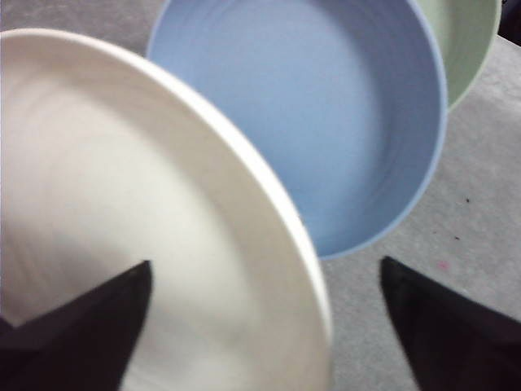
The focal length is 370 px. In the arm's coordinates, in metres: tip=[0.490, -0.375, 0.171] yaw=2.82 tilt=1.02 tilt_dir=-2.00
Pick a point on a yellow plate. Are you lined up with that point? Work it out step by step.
Yellow plate: at (123, 204)
Spot straight below the gripper: (266, 270)
Error right in the picture ≈ -0.060 m
Error up in the picture ≈ 0.036 m
Picture right, in the arm's axes = (cos(yaw), sin(yaw)) = (cos(2.82), sin(2.82)) = (-0.949, 0.316)
Picture up, in the arm's axes = (-sin(yaw), cos(yaw)) = (-0.316, -0.949)
Move = error right · picture right + error up · picture up = -0.060 · (-0.949, 0.316) + 0.036 · (-0.316, -0.949) = (0.046, -0.053) m
Target = tip + move = (0.490, -0.375) + (0.046, -0.053) = (0.536, -0.428) m
Length of the move = √(0.046² + (-0.053)²) = 0.070 m
Lined up (within 0.02 m)? 0.070 ≥ 0.02, so no
